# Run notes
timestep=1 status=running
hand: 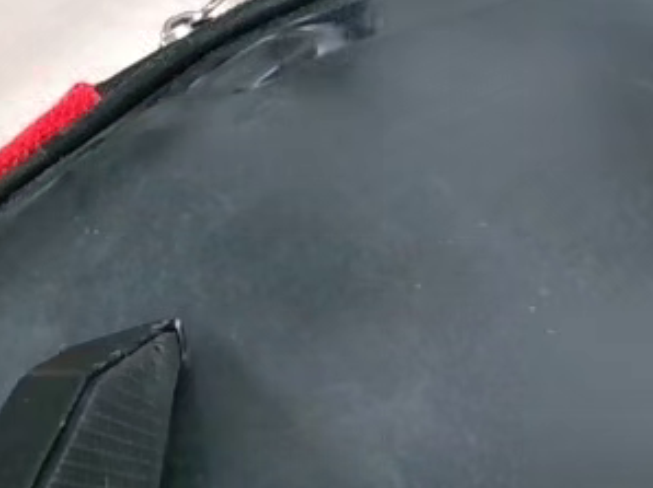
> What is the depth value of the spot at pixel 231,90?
12.2 centimeters
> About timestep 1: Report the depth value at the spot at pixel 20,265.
10.9 centimeters
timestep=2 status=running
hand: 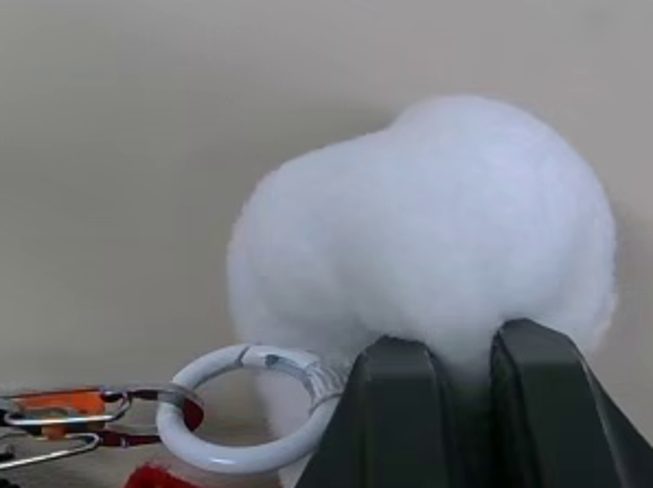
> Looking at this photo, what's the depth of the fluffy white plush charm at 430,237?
8.8 centimeters
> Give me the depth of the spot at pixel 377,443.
7.0 centimeters
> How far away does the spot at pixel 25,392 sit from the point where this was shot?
11.1 centimeters
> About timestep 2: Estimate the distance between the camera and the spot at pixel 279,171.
10.8 centimeters
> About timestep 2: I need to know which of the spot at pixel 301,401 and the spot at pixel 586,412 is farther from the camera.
the spot at pixel 301,401
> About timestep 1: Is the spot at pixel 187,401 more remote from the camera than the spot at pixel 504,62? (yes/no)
no
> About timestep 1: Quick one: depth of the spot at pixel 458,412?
9.9 centimeters
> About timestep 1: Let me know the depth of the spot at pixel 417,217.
11.3 centimeters
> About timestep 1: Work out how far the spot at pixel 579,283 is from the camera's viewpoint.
10.6 centimeters
